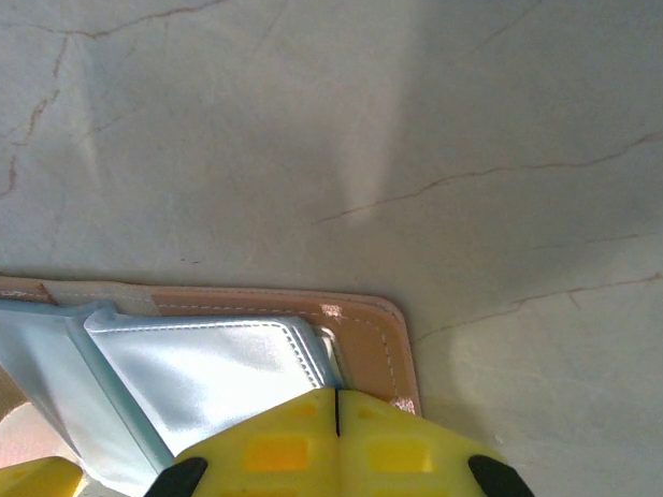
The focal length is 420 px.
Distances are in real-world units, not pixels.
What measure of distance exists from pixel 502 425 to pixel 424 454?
0.075 feet

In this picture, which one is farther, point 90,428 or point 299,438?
point 90,428

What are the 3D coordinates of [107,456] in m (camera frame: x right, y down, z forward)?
(-0.079, 0.074, 0.148)

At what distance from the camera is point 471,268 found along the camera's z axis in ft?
0.219

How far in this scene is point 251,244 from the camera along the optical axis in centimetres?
8.2

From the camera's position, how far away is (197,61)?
66mm

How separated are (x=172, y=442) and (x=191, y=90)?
9.9 cm

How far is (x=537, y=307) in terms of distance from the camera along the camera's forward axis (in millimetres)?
66

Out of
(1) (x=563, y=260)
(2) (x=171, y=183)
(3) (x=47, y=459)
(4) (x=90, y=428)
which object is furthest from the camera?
(3) (x=47, y=459)

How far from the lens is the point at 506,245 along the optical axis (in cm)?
6.3

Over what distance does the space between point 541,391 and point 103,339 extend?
0.096 metres

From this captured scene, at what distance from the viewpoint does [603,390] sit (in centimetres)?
6.9

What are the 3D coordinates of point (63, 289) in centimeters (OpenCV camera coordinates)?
(-7.2, 1.1, 11.2)

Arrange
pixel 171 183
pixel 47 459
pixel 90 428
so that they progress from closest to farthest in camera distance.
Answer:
pixel 171 183 → pixel 90 428 → pixel 47 459

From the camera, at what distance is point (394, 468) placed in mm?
72

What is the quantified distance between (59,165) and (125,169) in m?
0.020

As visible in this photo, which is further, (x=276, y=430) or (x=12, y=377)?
(x=12, y=377)

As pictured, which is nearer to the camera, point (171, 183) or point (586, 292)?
point (586, 292)

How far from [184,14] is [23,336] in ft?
0.361

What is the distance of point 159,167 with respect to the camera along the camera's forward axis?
0.266 ft

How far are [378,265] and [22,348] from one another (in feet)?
0.394

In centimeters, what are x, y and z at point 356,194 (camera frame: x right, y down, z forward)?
(0.4, -0.9, 6.8)

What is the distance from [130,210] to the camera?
91 millimetres
